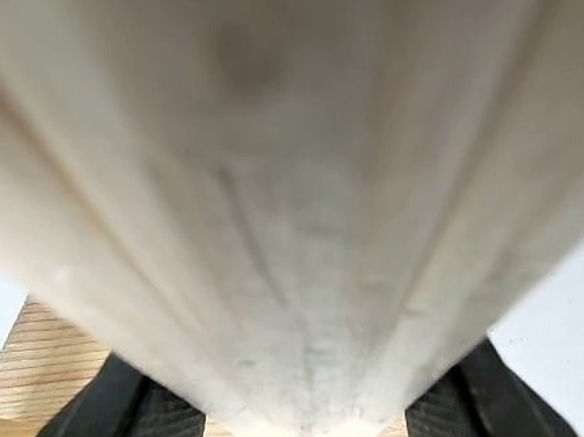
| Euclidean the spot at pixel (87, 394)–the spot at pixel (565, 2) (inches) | 2.9 |
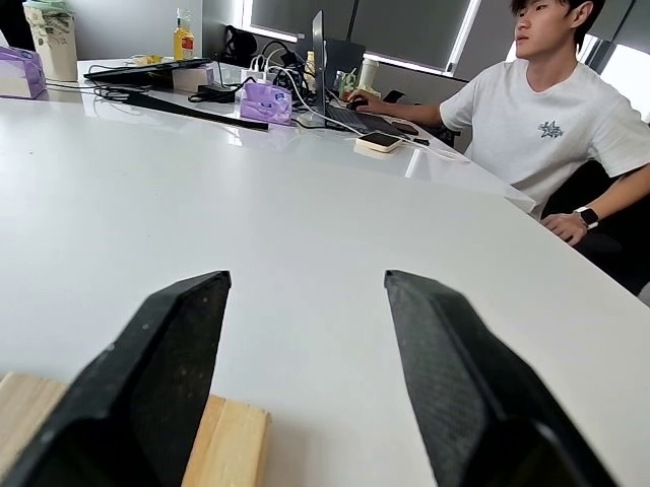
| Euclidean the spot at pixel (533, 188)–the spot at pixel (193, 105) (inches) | 36.1 |
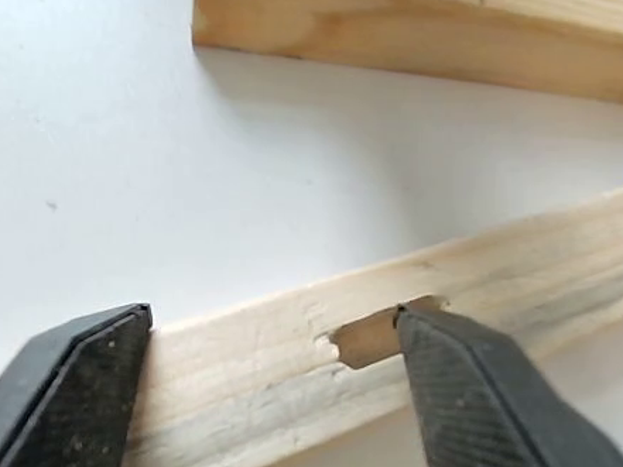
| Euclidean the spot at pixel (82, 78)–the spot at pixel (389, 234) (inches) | 3.8 |
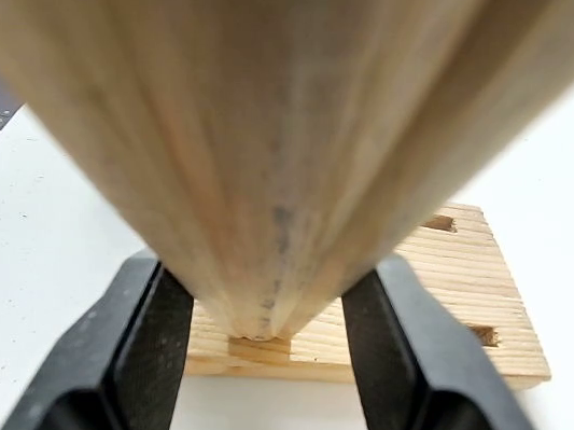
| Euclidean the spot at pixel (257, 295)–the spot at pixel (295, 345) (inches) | 2.6 |
